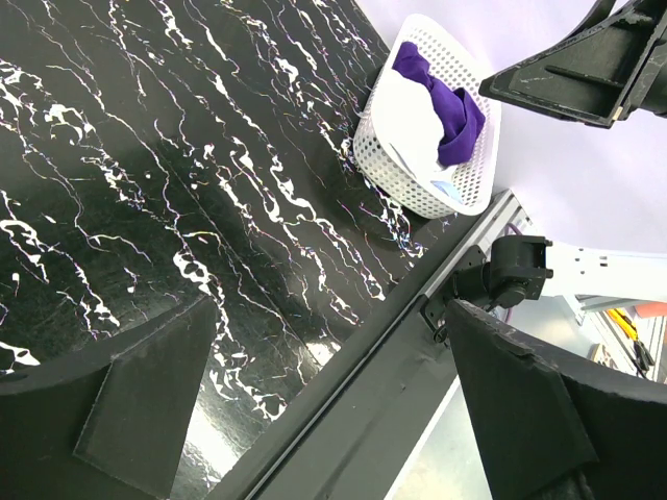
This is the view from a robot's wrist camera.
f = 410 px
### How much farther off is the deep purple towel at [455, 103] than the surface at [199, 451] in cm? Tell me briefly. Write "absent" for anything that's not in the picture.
29.3 centimetres farther.

